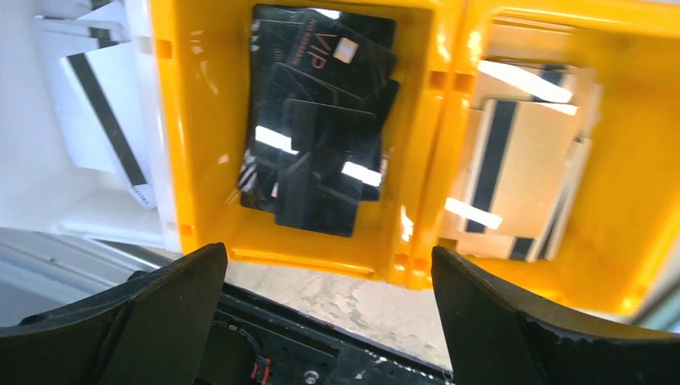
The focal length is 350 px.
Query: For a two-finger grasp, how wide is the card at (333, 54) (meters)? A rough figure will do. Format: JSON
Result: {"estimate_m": 0.03}
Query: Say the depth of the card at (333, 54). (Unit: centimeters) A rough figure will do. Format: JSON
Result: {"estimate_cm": 18}
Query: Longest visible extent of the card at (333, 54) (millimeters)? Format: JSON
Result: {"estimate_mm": 53}
